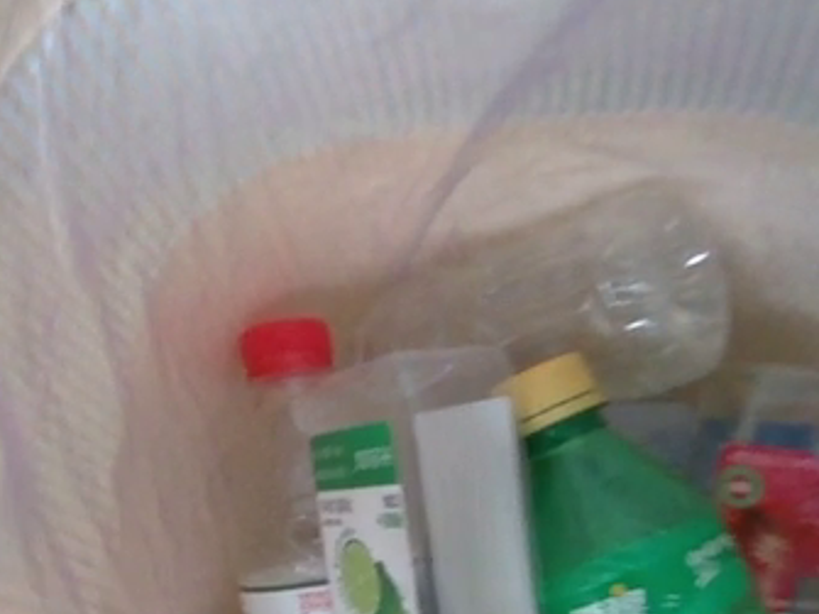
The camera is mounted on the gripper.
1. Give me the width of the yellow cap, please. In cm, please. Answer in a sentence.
I'd estimate 1.7 centimeters.
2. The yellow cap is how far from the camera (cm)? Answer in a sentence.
It's 27.5 centimeters away.
